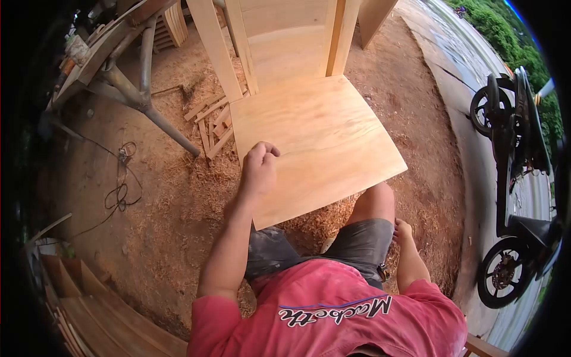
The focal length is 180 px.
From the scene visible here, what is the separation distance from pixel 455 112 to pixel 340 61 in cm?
110.0

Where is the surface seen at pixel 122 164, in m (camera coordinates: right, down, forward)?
(-1.211, -0.110, 0.891)

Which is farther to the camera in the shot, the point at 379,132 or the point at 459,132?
the point at 459,132

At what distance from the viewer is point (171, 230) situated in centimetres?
83.2

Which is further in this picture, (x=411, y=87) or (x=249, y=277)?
(x=411, y=87)

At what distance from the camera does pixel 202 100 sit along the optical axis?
99.2 centimetres

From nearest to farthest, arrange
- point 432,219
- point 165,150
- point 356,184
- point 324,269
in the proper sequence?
point 324,269 < point 356,184 < point 432,219 < point 165,150

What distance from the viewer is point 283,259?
515 mm

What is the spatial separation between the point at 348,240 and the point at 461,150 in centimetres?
103.2

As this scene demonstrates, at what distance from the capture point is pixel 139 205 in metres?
0.845

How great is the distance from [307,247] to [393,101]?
1.063m

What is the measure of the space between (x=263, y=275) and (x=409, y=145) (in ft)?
3.294

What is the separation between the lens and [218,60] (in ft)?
1.171

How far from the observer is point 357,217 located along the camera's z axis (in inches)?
22.95

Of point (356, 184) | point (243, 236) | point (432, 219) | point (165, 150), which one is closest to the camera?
point (243, 236)

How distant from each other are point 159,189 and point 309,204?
0.952 m

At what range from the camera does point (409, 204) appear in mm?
820

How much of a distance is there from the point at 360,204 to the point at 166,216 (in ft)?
3.249

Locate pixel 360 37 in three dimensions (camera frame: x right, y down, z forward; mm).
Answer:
(637, -1294, 1192)

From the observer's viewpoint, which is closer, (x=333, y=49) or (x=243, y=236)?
(x=243, y=236)

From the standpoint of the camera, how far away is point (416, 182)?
0.835 meters

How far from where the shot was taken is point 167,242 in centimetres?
80.7

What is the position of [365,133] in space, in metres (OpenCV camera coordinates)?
(0.216, -0.134, 0.486)
